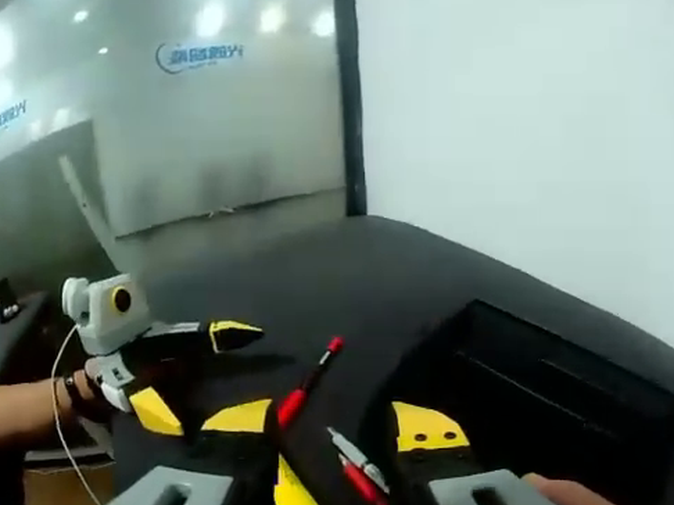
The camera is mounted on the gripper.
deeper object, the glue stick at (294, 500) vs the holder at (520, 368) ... holder
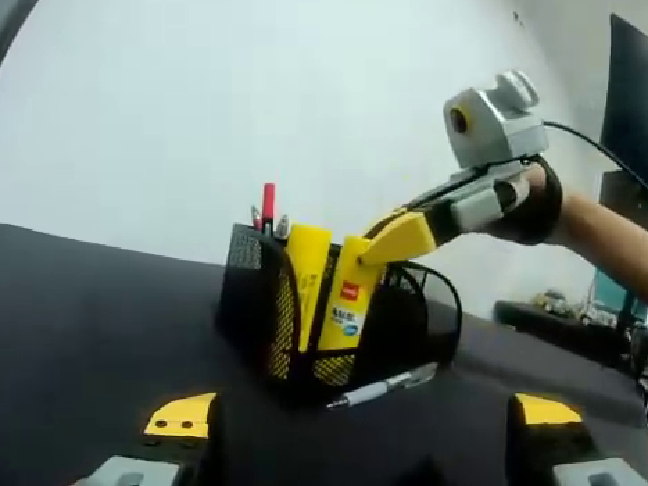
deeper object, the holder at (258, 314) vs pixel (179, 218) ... pixel (179, 218)
